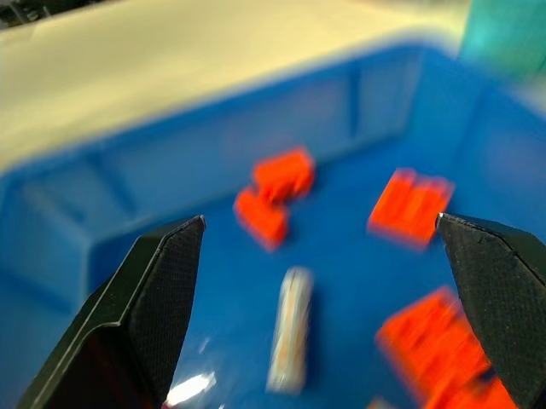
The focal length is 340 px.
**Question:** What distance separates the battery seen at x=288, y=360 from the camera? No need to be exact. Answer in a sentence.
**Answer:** The estimated depth of the battery seen at x=288, y=360 from the camera is 5 inches.

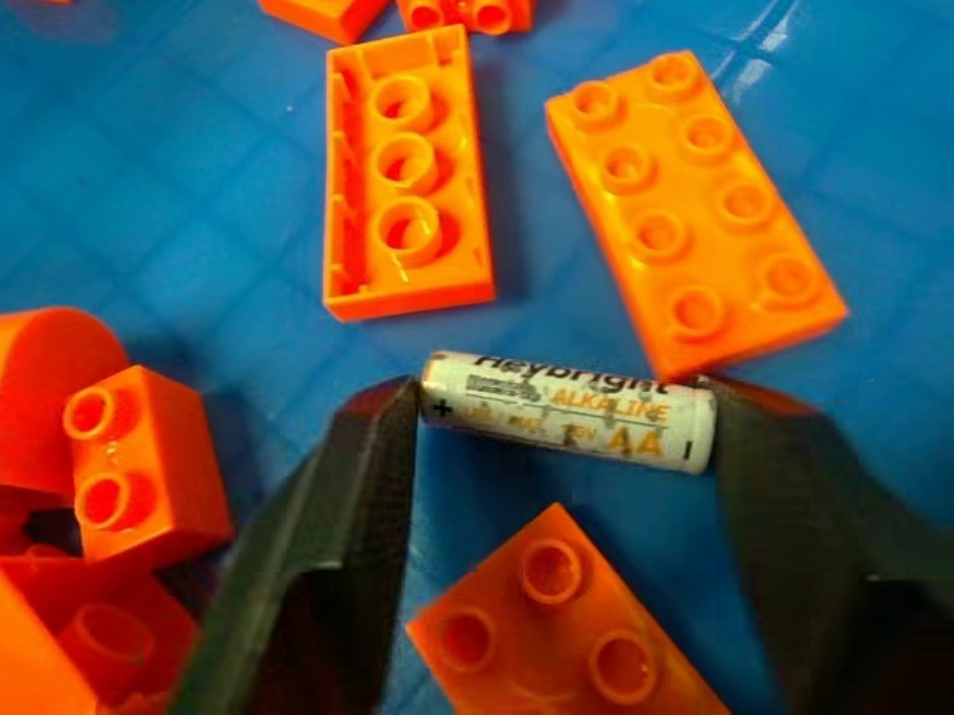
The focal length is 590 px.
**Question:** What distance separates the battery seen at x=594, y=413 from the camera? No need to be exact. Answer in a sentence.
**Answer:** The estimated depth of the battery seen at x=594, y=413 from the camera is 4 inches.

